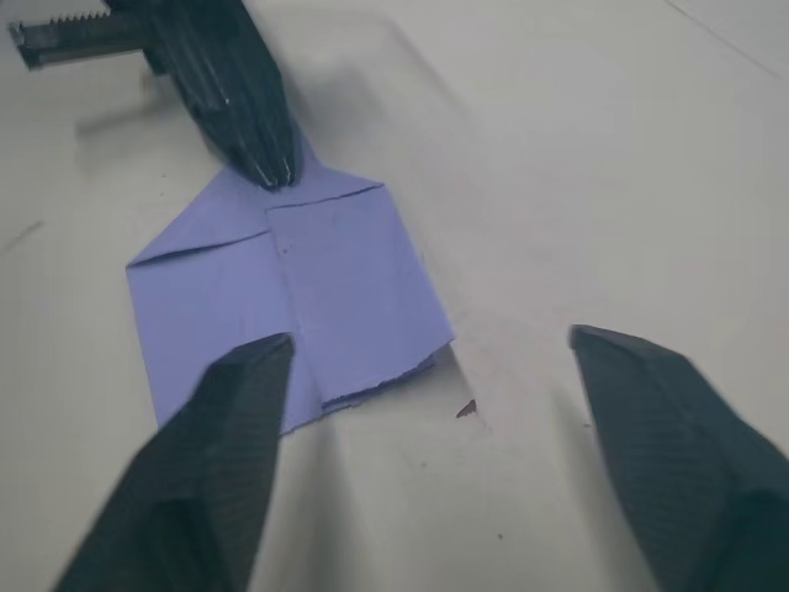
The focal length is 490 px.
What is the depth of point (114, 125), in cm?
19.5
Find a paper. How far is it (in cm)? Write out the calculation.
Pixel: (313, 259)
Opposite edges: (143, 352), (405, 233)
Apparent size = sqrt((405 - 143)^2 + (352 - 233)^2) = 288 px
Real size ≈ 8.6 cm
Distance = focal length * real size / apparent size = 490 * 8.6 / 288 = 14.6 cm
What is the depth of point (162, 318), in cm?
14.0
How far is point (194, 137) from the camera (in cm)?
19.2
